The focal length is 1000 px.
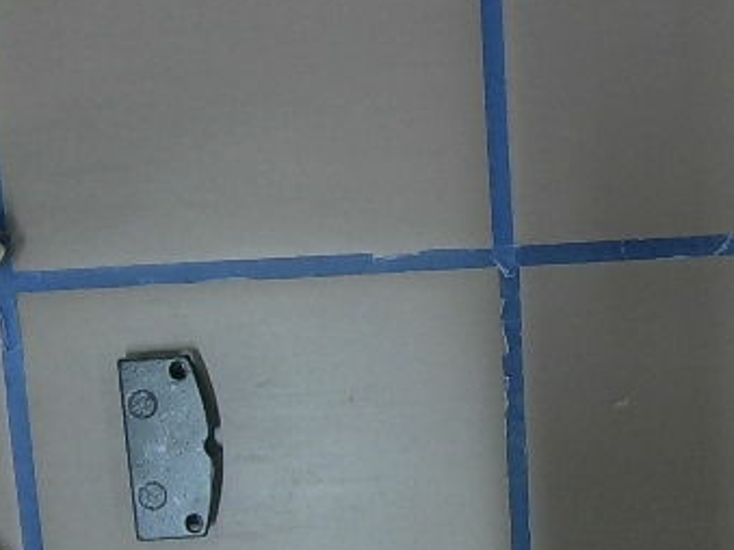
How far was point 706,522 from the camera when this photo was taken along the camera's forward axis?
1.543 ft

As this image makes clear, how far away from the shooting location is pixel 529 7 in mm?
465

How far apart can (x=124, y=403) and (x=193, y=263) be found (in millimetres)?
74

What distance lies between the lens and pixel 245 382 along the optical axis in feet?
1.607

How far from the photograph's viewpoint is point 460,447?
18.93 inches

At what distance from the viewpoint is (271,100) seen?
480 mm

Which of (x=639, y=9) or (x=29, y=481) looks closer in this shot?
(x=639, y=9)

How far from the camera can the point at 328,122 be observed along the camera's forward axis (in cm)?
47.8

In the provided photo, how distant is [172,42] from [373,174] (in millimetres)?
109

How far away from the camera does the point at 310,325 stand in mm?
485

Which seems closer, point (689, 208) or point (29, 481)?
point (689, 208)

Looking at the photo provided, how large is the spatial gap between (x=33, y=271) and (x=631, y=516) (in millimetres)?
310

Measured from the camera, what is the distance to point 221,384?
1.610 feet

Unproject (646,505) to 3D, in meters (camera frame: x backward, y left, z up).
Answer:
(-0.473, -0.136, -0.112)

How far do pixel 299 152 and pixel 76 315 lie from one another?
0.434 ft

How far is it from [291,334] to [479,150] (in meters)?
0.125

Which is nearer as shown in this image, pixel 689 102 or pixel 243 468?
pixel 689 102

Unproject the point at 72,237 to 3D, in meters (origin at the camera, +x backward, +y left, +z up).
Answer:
(-0.494, 0.138, 0.017)

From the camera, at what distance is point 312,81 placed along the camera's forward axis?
0.478 meters

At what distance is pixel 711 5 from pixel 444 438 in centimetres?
23.7

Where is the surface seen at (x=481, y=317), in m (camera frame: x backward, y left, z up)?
(-0.476, -0.055, -0.020)
